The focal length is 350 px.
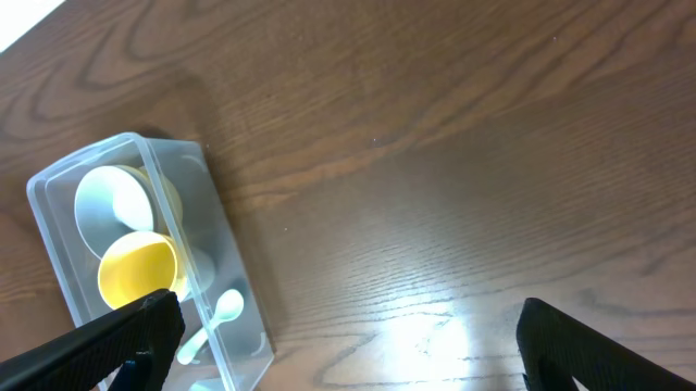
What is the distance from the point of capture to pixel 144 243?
360 millimetres

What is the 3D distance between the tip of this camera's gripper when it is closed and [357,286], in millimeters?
310

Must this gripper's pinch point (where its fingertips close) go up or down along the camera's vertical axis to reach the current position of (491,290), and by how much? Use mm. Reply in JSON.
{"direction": "down", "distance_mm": 62}

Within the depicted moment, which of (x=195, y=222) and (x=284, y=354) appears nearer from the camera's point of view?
(x=195, y=222)

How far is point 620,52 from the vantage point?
29.2 cm

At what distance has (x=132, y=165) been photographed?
409 mm

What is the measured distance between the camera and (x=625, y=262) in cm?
31.4

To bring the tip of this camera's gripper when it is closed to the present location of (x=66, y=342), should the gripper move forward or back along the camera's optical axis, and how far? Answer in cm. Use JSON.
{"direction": "back", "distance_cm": 2.5}

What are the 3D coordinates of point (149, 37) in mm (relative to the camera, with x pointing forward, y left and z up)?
(428, 239, 192)

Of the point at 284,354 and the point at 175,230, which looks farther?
the point at 284,354

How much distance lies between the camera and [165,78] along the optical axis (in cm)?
43.0

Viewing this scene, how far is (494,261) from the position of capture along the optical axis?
0.348 metres

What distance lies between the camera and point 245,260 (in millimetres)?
436

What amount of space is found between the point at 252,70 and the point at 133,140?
14.5 cm

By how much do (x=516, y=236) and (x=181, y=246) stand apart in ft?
1.060

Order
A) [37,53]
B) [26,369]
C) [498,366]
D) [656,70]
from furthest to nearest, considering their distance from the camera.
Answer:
[37,53]
[498,366]
[656,70]
[26,369]

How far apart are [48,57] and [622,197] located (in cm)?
70.4

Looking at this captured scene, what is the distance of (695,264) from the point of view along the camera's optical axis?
299 millimetres

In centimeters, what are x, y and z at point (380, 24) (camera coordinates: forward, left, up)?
(34.5, -3.5, 16.7)

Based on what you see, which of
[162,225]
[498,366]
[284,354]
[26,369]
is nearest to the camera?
[26,369]

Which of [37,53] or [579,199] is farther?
[37,53]

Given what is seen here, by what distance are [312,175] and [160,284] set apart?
0.639 feet

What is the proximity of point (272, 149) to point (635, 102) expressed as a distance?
345 mm

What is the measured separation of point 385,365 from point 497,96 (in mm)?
311

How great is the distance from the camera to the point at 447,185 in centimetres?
35.0

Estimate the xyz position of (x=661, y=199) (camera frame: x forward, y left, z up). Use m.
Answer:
(0.299, -0.271, -0.004)

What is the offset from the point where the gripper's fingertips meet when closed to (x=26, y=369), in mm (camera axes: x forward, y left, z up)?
(-33, 55, 4)
